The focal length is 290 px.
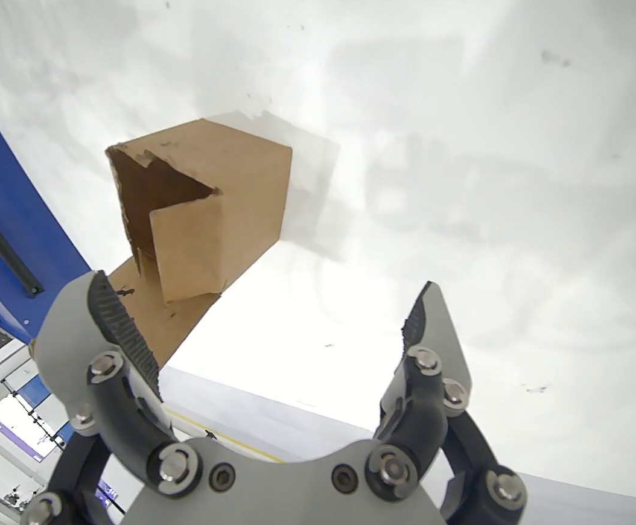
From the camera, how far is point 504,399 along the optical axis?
24.5 centimetres

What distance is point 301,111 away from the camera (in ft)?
0.613

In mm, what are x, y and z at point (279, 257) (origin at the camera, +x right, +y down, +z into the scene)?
(-36, -4, 265)

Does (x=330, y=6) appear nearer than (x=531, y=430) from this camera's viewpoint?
Yes

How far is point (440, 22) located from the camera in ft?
0.458

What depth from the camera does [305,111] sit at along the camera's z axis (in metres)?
0.186

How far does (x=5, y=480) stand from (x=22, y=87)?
8.903 m

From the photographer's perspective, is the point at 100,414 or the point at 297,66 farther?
the point at 297,66

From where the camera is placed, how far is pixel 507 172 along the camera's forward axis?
0.163 metres

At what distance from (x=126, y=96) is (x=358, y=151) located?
210mm

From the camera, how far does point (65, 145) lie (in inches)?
11.87

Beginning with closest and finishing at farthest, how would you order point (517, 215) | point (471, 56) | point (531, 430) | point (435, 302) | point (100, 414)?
point (100, 414) → point (435, 302) → point (471, 56) → point (517, 215) → point (531, 430)

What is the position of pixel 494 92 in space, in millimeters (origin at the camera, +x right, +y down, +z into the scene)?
(84, -81, 146)

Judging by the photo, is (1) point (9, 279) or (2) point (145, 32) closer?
(2) point (145, 32)

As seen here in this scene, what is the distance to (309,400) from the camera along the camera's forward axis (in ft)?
1.254

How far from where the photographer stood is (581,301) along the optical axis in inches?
7.11

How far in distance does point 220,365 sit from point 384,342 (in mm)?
295

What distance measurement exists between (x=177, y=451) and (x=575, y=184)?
7.94 inches

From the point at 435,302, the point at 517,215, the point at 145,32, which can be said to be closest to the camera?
the point at 435,302

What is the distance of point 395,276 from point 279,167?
0.379ft

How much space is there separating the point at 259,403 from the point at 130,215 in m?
2.331

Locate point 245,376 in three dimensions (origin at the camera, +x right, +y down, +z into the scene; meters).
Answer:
(-0.109, 0.174, 0.423)

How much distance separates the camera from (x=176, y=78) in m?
0.207
